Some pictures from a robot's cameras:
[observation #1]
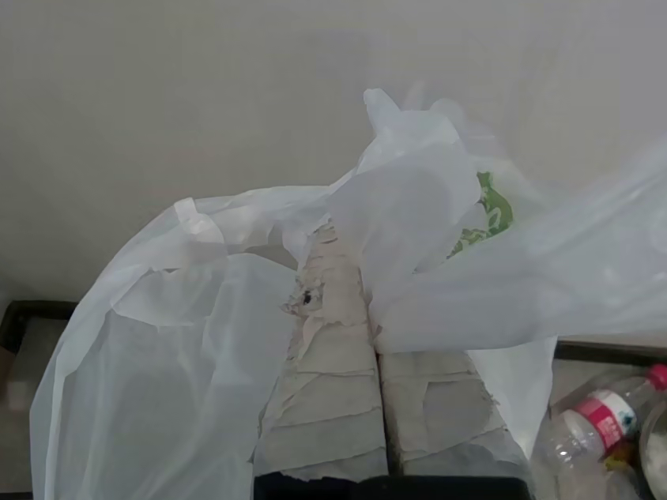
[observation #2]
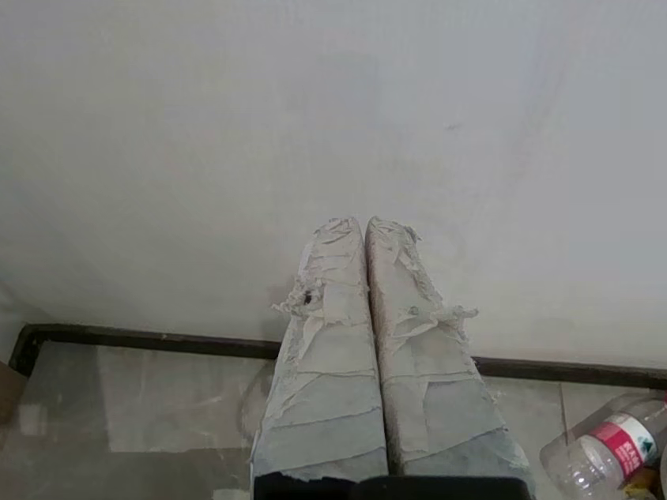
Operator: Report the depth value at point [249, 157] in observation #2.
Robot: Roughly 41.6 cm from the viewpoint.
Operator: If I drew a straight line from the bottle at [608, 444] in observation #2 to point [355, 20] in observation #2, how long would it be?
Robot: ~61.8 cm
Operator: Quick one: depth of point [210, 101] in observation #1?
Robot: About 38.5 cm.
